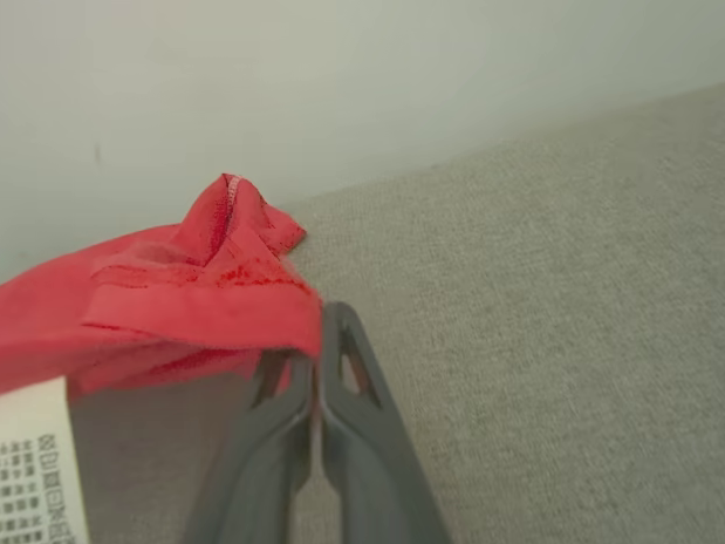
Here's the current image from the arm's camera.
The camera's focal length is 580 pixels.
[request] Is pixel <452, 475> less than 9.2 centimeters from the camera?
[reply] No
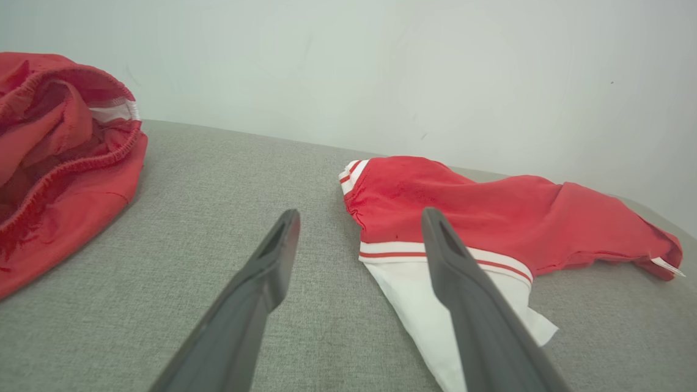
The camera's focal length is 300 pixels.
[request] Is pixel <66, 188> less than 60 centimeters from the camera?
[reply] Yes
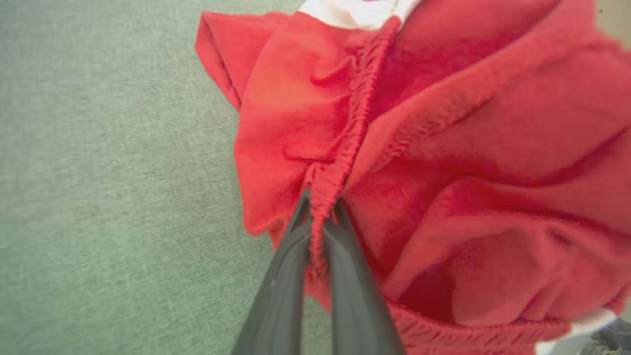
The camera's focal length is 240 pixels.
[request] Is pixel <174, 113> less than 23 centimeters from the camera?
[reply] Yes
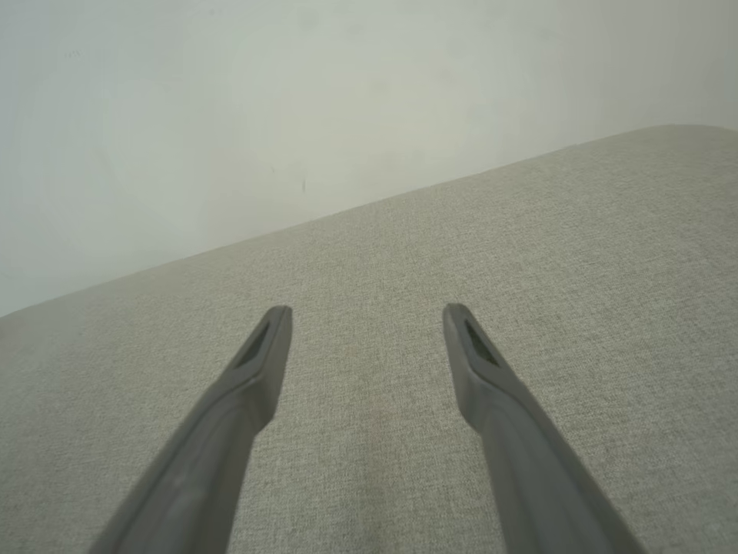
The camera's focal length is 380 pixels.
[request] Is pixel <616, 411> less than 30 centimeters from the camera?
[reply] Yes
